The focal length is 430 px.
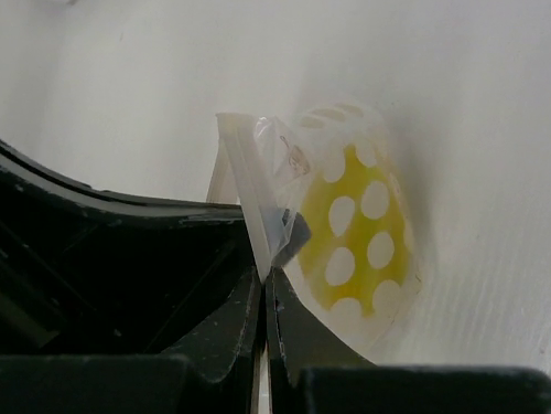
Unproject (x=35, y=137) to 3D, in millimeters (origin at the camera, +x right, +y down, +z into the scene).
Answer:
(-243, -70, 435)

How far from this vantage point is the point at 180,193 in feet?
1.130

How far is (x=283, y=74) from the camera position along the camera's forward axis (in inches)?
12.36

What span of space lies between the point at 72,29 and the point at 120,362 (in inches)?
18.82

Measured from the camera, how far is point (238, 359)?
0.245 feet

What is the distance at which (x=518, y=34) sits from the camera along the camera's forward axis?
0.247 metres

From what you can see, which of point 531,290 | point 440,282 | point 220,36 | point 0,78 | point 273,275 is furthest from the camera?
point 0,78

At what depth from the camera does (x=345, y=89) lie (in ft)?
0.955

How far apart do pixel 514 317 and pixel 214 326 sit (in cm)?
20.3

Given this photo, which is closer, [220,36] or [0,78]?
[220,36]

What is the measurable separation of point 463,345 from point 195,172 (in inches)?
8.73

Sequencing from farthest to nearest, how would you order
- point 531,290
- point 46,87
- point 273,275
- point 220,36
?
1. point 46,87
2. point 220,36
3. point 531,290
4. point 273,275

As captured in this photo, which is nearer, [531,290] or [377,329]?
[531,290]

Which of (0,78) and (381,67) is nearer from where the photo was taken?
(381,67)

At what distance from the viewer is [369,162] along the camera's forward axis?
0.258 metres

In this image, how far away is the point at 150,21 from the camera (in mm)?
381

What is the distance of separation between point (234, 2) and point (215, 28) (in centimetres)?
2.4

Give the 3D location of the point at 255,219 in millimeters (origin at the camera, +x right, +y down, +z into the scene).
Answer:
(-7, 4, 156)

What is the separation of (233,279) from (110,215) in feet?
0.165

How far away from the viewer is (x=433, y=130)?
10.34 inches

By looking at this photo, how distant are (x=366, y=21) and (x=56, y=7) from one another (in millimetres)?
335

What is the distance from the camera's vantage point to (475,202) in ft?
0.813

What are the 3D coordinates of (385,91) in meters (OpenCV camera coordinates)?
(0.071, -0.074, 0.279)
